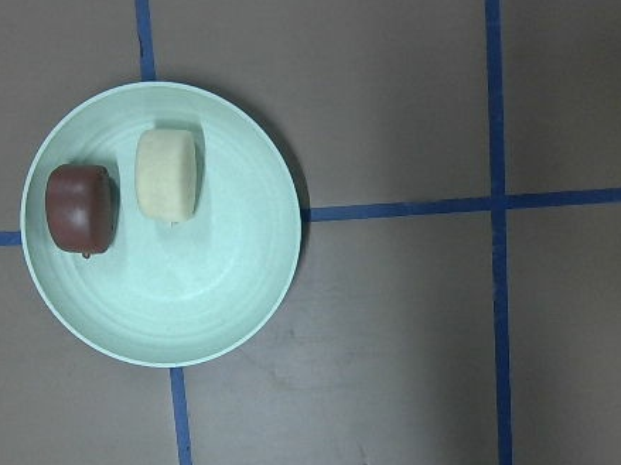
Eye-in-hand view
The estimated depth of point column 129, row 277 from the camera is 19.0 inches.
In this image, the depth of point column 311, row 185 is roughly 18.7 inches.
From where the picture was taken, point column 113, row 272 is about 19.0 inches away.
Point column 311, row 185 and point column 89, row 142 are 6.4 inches apart.
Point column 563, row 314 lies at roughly 18.6 inches from the camera.
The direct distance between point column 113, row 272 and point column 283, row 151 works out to 6.1 inches.
